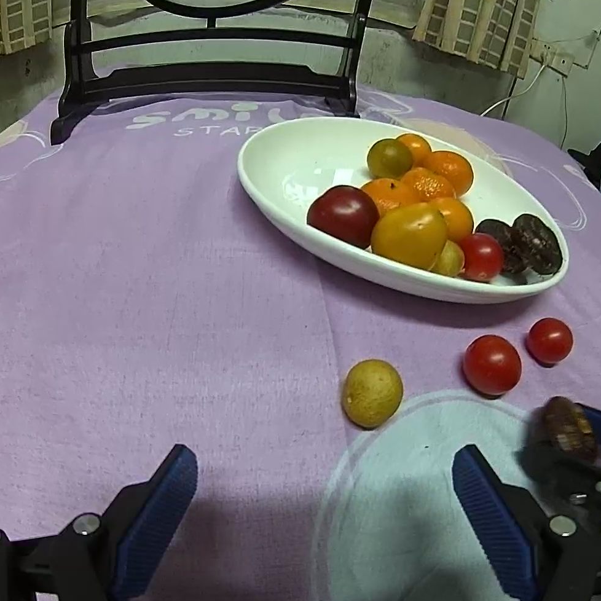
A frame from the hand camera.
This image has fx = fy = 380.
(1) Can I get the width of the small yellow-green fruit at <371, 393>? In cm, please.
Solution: around 2.5 centimetres
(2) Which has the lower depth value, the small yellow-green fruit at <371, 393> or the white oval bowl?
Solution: the small yellow-green fruit
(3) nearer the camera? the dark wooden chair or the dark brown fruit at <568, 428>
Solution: the dark brown fruit
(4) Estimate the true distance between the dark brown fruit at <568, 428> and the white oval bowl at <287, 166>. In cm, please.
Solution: around 26.2 centimetres
